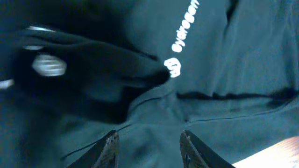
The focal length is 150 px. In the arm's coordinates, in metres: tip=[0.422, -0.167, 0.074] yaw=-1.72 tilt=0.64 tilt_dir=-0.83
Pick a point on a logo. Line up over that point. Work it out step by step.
Logo: pixel (176, 48)
Spot straight below the gripper: (120, 117)
Offset right in the image: about 0.069 m
Offset up in the image: about 0.082 m
Image right, in the arm's axes = (cos(yaw), sin(yaw)) = (cos(-1.72), sin(-1.72)) = (-0.149, -0.989)
Image up, in the arm's axes = (-sin(yaw), cos(yaw)) = (0.989, -0.149)
Move = offset right * image right + offset up * image up = 0.069 * (-0.149, -0.989) + 0.082 * (0.989, -0.149) = (0.071, -0.080) m
Goal = tip + move = (0.422, -0.167) + (0.071, -0.080) = (0.493, -0.247) m
Length of the move = sqrt(0.071^2 + (-0.080)^2) = 0.107 m
Lined up already (within 0.02 m)? 0.107 >= 0.02, so no
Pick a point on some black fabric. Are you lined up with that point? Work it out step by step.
Black fabric: pixel (224, 70)
Spot straight below the gripper: (120, 117)
Offset right in the image: about 0.165 m
Offset up in the image: about 0.061 m
Image right, in the arm's axes = (cos(yaw), sin(yaw)) = (cos(-1.72), sin(-1.72)) = (-0.149, -0.989)
Image up, in the arm's axes = (-sin(yaw), cos(yaw)) = (0.989, -0.149)
Move = offset right * image right + offset up * image up = 0.165 * (-0.149, -0.989) + 0.061 * (0.989, -0.149) = (0.036, -0.172) m
Goal = tip + move = (0.422, -0.167) + (0.036, -0.172) = (0.458, -0.339) m
Length of the move = sqrt(0.036^2 + (-0.172)^2) = 0.176 m
Lined up (within 0.02 m)? 0.176 >= 0.02, so no
